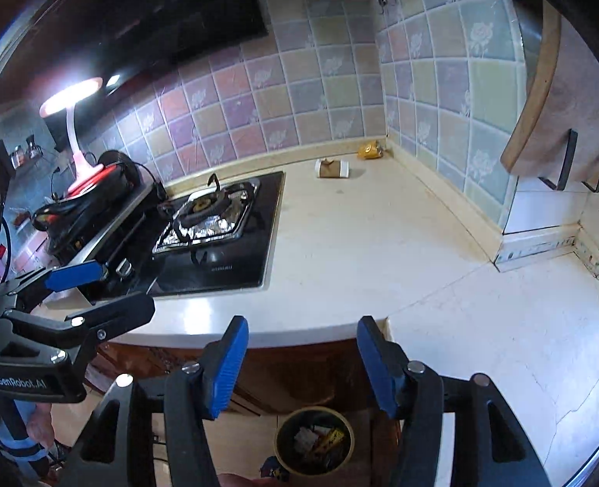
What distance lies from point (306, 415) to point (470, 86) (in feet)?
2.834

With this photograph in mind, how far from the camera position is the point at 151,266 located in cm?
40.0

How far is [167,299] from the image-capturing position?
326 millimetres

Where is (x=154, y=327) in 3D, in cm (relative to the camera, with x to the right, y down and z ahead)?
(-21.6, 12.1, 28.7)

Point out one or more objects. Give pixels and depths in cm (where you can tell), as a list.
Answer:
- brown wooden cabinet [301,379]: 42.3 cm
- pink desk lamp [72,96]

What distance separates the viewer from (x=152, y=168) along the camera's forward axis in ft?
2.203

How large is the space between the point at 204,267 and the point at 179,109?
1.722 ft

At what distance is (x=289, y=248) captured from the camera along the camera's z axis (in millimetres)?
363

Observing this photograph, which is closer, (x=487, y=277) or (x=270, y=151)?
(x=487, y=277)

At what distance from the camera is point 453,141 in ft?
1.015

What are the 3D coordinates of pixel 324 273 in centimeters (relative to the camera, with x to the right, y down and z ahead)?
(3.2, 3.9, 30.9)

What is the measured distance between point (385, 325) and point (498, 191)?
0.764 feet

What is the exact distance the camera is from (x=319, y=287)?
0.960 feet

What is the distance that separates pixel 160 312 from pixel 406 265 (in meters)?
0.362

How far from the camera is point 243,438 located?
67.8 cm

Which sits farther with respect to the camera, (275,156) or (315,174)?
(275,156)

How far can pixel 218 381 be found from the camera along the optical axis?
0.064 meters

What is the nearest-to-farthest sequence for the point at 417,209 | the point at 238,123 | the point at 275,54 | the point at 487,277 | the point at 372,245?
the point at 487,277
the point at 372,245
the point at 417,209
the point at 275,54
the point at 238,123
